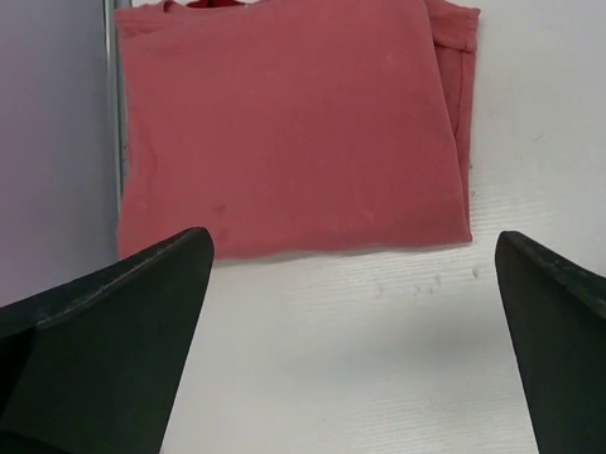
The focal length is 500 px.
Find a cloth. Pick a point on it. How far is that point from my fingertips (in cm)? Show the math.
Where the fingertips would meet: at (352, 238), depth ≈ 14.9 cm
Cloth: at (302, 116), depth ≈ 37.2 cm
Ahead = object depth - fingertip depth = 37.2 - 14.9 = 22.3 cm
Right of the fingertips ≈ -4.6 cm
Down from the fingertips ≈ -6.6 cm
Distance = √(ahead² + right² + down²) = √(22.3² + (-4.6)² + (-6.6)²) = 23.7 cm
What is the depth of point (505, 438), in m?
0.361
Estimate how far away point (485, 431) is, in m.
0.364
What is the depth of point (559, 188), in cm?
38.7
